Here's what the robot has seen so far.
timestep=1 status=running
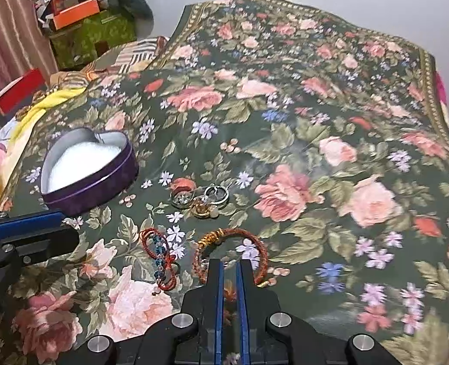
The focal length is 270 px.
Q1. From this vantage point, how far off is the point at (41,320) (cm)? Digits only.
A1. 14.3

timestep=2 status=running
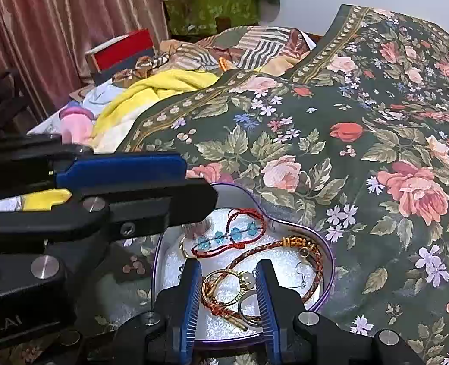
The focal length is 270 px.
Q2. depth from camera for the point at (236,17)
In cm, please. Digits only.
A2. 137.2

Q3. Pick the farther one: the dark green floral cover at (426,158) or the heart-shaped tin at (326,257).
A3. dark green floral cover

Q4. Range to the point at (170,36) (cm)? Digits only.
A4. 158.3

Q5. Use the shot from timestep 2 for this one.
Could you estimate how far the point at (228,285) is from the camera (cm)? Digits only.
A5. 13.6

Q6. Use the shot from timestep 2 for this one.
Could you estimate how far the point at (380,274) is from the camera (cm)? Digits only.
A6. 13.8

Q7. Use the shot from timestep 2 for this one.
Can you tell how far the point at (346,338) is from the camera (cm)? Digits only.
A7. 6.4

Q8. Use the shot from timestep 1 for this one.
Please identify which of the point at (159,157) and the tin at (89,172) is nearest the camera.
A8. tin at (89,172)

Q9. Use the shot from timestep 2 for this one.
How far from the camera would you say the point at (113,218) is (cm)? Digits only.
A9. 7.4

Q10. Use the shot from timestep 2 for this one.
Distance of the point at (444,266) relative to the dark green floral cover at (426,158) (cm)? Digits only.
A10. 9.8

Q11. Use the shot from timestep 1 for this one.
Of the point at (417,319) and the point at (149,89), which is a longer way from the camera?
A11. point at (149,89)

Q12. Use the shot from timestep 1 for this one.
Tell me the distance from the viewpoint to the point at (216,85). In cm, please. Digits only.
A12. 31.7

